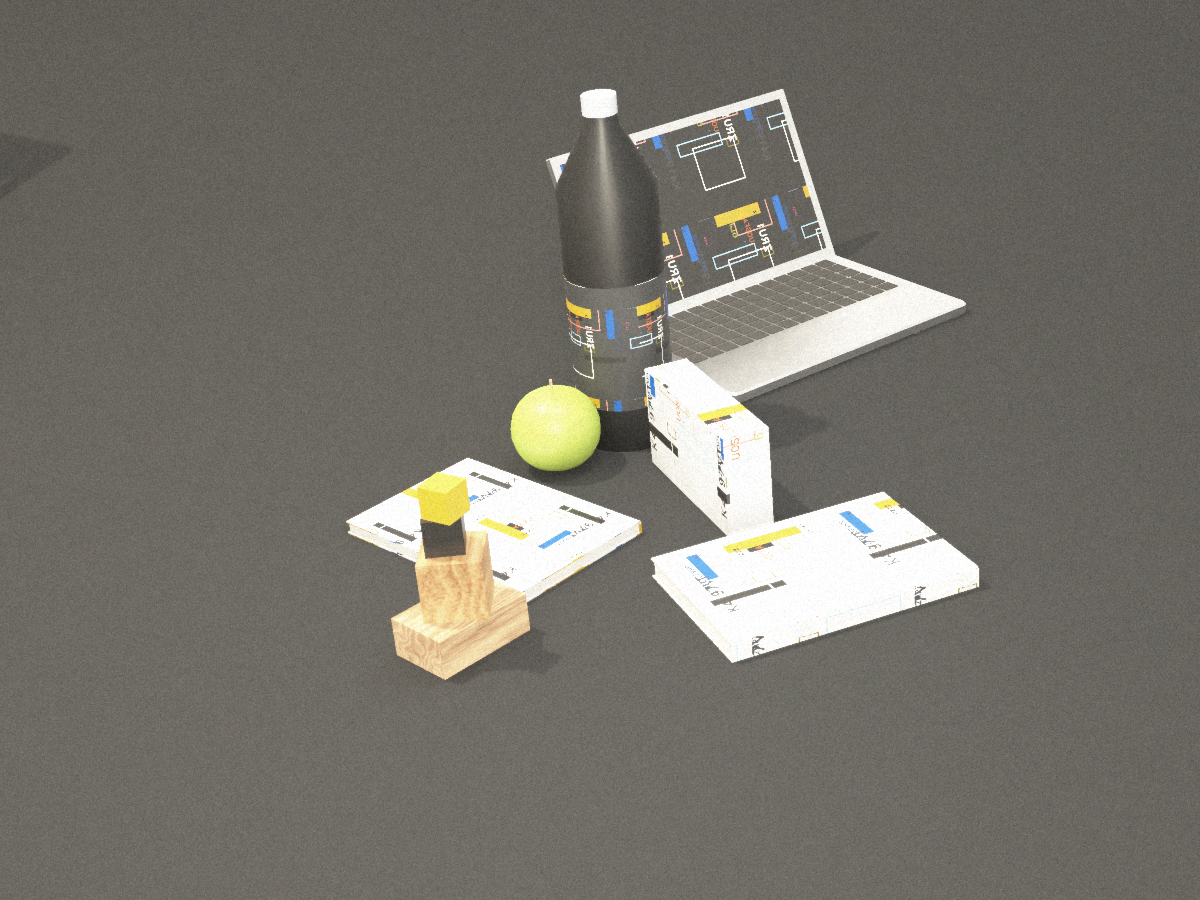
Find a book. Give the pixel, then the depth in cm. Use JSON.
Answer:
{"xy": [516, 523], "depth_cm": 154.5}

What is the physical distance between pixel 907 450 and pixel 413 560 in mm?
435

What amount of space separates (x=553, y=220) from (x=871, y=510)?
2.779 feet

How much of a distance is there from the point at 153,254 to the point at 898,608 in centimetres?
119.6

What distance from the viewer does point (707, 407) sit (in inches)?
60.09

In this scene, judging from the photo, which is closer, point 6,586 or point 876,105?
point 6,586

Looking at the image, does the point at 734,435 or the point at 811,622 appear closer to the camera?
the point at 811,622

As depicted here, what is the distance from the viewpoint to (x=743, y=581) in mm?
1419

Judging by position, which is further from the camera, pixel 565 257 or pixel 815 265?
pixel 815 265

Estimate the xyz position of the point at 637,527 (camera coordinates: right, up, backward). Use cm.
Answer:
(3.0, -6.3, -153.3)

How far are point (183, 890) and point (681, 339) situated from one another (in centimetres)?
84.8

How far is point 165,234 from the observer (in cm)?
231.7

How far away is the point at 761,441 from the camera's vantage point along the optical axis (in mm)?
1488

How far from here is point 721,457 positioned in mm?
1486

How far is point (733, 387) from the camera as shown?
5.717 ft

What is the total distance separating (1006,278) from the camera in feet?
6.402

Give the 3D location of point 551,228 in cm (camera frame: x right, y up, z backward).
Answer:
(-5.7, 25.9, -221.2)

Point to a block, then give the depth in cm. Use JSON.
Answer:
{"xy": [443, 498], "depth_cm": 133.3}

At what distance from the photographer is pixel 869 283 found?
1.938 meters
